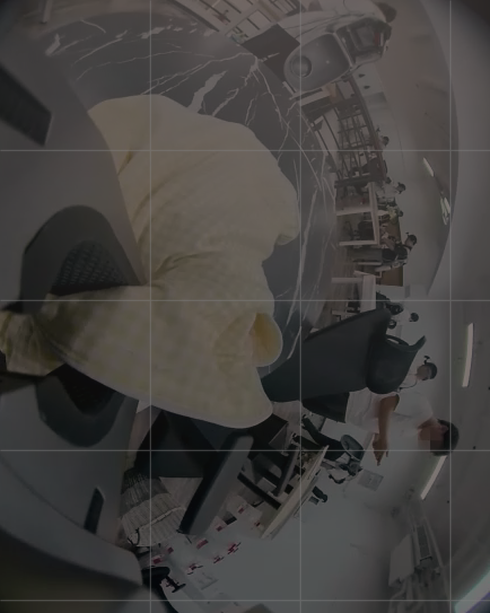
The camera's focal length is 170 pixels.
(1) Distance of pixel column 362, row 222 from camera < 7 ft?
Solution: No
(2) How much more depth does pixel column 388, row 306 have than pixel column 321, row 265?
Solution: 12.9 ft
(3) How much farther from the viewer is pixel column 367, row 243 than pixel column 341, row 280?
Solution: 2.7 ft
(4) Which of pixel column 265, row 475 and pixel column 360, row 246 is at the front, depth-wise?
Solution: Pixel column 265, row 475
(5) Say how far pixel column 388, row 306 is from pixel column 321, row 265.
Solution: 19.0 ft
